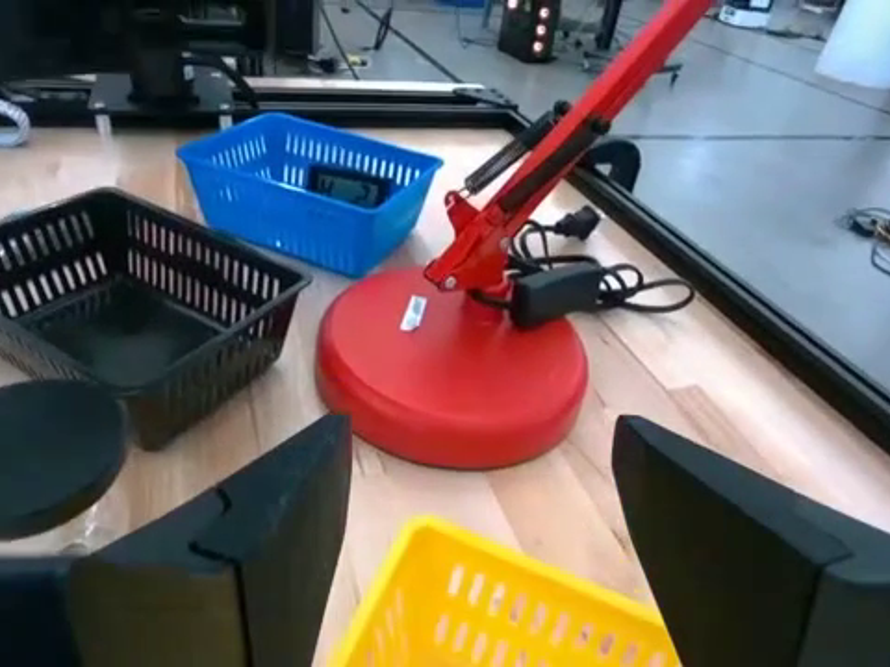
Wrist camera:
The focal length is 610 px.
To get the blue tray at (279, 221) out of the picture by the shortest sideways route, do I slide it left or right?
left
In which direction, left or right, would the blue tray at (279, 221) travel across the frame if it were taken away from the middle?
left
